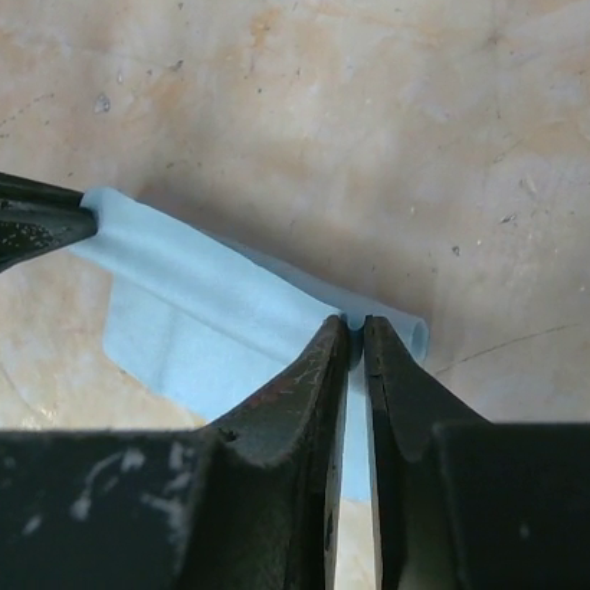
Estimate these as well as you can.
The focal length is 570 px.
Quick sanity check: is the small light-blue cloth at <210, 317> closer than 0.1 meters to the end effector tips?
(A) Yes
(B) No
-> (A) Yes
